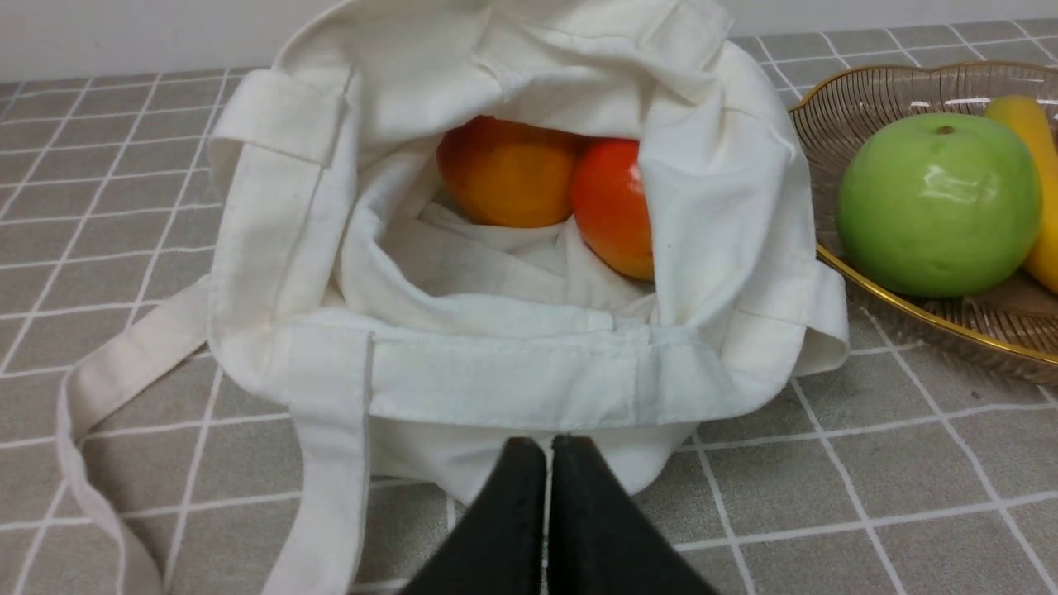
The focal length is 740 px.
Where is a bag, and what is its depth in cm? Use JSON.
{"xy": [439, 333], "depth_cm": 21.5}
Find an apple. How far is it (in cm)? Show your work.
Pixel: (938, 195)
Opposite edges: (939, 113), (939, 297)
Size in pixels = 297 − 113 = 184 px
Real size ≈ 7.6 cm
Distance = focal length × real size ÷ size in pixels = 740 × 7.6 ÷ 184 = 30.6 cm
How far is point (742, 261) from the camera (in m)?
0.23
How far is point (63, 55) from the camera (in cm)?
50.4
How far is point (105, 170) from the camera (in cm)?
42.9
